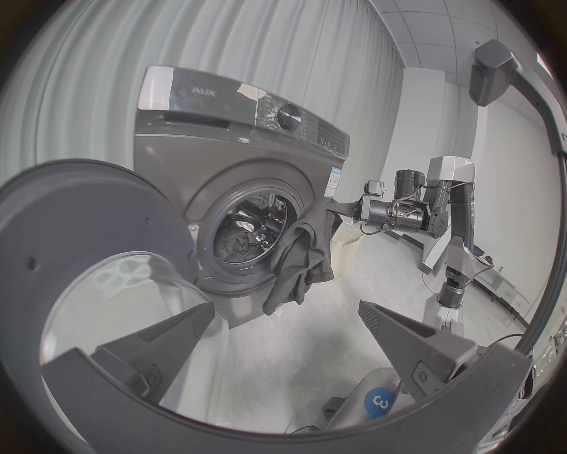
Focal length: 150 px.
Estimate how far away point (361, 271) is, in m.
1.235
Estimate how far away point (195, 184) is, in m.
0.279
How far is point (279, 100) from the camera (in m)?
0.291
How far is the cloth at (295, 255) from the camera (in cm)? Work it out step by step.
Actual size ≈ 13.0 cm
Opposite edges: (272, 252), (330, 261)
Size in pixels = √((330 − 272)² + (261 − 252)²) = 59 px
Depth = focal length × actual size ÷ size in pixels = 150 × 13.0 ÷ 59 = 33.1 cm
